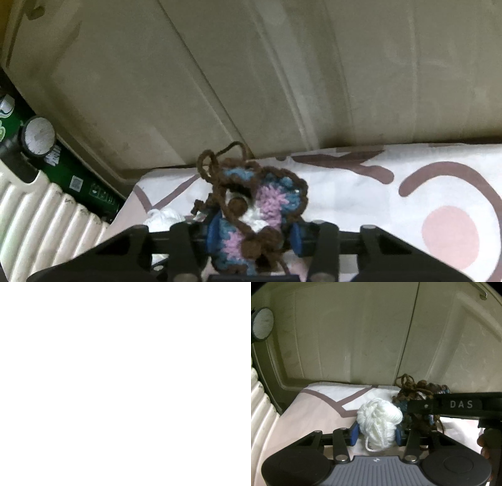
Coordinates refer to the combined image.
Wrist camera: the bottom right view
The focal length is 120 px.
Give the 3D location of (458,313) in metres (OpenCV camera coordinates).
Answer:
(0.140, -0.143, 0.125)

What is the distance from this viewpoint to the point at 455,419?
7.99 inches

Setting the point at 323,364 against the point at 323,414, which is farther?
the point at 323,364

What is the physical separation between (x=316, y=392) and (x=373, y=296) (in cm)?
19.8

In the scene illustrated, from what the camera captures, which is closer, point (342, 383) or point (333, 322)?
point (333, 322)

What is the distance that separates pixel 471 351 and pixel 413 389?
0.164 metres

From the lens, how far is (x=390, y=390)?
23.6 cm

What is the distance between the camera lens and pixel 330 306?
0.426 ft

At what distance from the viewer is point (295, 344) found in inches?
6.62

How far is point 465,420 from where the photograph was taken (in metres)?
0.204

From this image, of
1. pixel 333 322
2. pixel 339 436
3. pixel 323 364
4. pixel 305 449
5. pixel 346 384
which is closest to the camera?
pixel 305 449

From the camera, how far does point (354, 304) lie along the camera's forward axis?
0.133 m

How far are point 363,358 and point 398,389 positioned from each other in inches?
3.74

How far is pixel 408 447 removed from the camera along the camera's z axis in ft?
0.241

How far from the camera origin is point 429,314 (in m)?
0.139

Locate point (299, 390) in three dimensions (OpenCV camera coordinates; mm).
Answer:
(-178, -14, 228)

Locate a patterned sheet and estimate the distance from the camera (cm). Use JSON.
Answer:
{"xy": [313, 407], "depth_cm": 18.3}

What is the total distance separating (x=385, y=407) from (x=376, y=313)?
13.9cm
